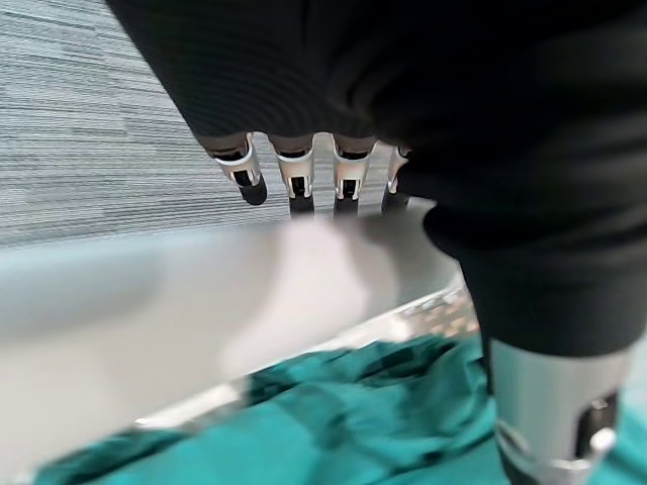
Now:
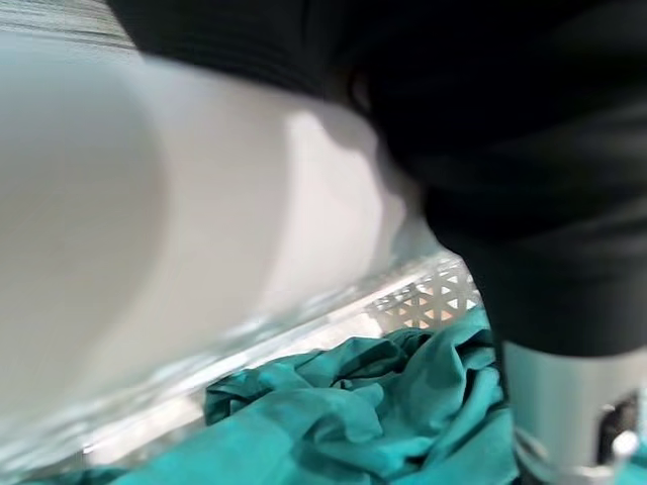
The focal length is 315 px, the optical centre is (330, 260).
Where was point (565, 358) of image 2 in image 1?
on the gripper
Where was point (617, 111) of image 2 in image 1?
on the gripper
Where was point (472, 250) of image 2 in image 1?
on the gripper
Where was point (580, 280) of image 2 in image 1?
on the gripper
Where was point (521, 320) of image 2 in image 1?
on the gripper
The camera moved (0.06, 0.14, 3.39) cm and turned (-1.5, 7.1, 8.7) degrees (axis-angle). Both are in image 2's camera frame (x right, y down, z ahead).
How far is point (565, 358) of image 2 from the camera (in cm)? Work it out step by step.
Match in image 1: it moves with the camera, so can't triangulate
Depth by eye ≈ 6.4 cm
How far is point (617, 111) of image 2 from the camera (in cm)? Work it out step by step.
Match in image 1: it moves with the camera, so can't triangulate
Depth by eye ≈ 4.1 cm
